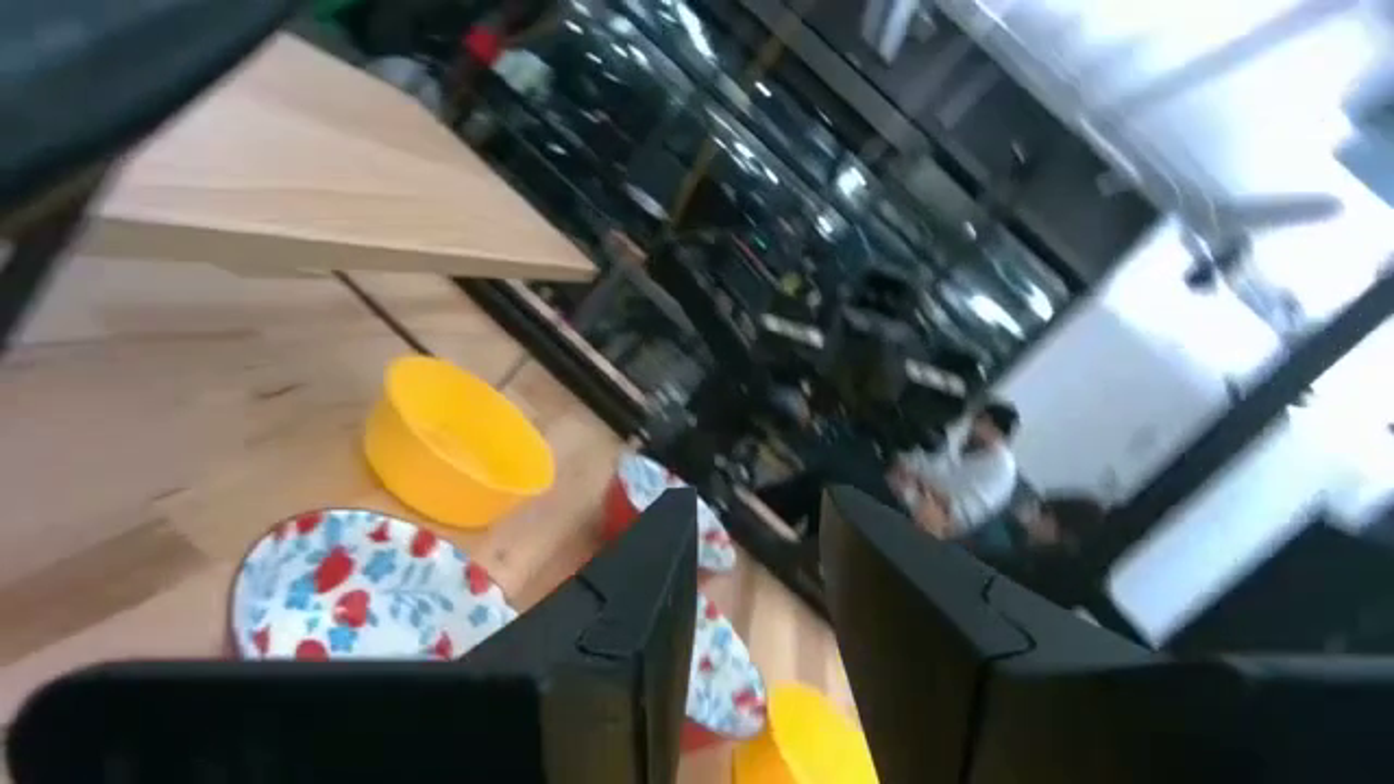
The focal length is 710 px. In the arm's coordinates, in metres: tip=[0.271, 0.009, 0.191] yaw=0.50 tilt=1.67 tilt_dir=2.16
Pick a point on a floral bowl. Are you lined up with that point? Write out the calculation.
Floral bowl: at (360, 589)
Spot straight below the gripper: below the image
Error right in the image ≈ -0.052 m
Error up in the image ≈ 0.161 m
Image right, in the arm's axes = (cos(yaw), sin(yaw)) = (cos(0.50), sin(0.50)) = (0.878, 0.479)
Image up, in the arm's axes = (-sin(yaw), cos(yaw)) = (-0.479, 0.878)
Move = error right · image right + error up · image up = -0.052 · (0.878, 0.479) + 0.161 · (-0.479, 0.878) = (-0.123, 0.116) m
New position = tip + move = (0.271, 0.009) + (-0.123, 0.116) = (0.148, 0.125) m
Distance to move = √((-0.123)² + 0.116²) = 0.169 m
Lined up (within 0.02 m)? 0.169 ≥ 0.02, so no
